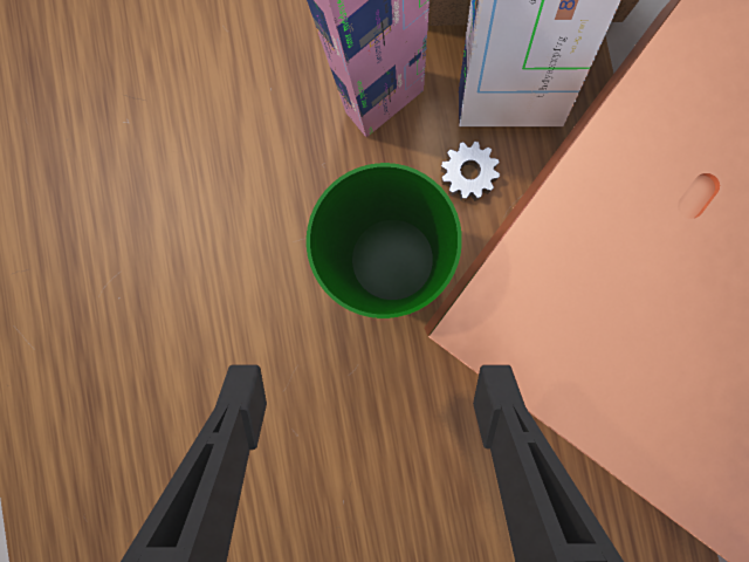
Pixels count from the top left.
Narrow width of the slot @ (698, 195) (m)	0.01
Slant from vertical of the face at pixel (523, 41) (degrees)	21
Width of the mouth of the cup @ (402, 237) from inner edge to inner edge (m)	0.05
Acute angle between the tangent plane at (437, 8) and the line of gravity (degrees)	0
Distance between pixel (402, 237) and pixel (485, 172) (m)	0.06
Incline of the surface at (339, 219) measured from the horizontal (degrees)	87
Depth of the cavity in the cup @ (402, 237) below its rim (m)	0.08
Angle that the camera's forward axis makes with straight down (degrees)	5
